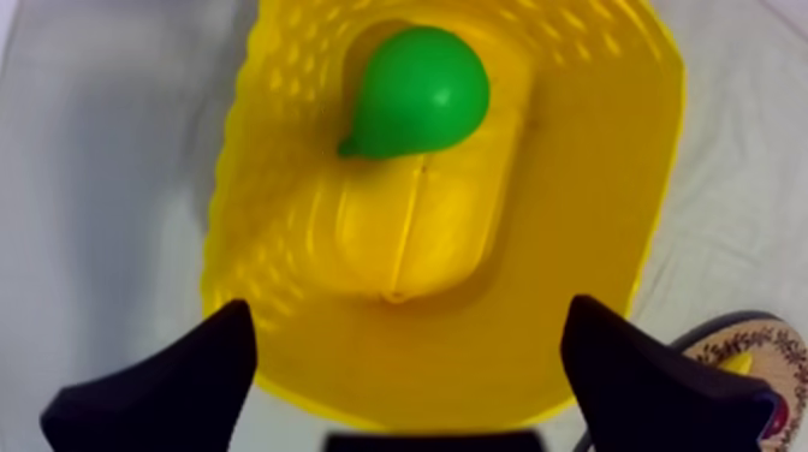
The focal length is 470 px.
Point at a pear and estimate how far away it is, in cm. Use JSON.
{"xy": [421, 94], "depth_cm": 21.0}
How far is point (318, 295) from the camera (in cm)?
27.6
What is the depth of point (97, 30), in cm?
24.4
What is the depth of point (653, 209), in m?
0.191
